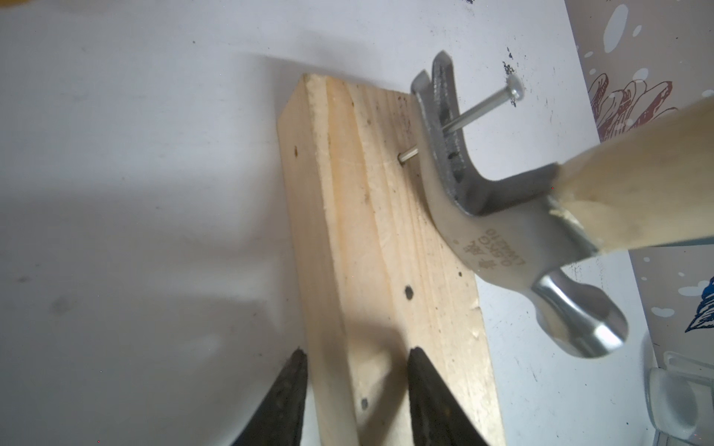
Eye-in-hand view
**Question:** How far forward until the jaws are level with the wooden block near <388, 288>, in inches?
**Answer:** 0.5

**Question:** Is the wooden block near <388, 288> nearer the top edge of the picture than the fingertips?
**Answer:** yes

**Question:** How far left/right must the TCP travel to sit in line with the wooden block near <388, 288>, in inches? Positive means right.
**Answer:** +0.5

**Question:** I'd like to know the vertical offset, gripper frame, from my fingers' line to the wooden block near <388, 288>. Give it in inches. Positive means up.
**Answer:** +0.8

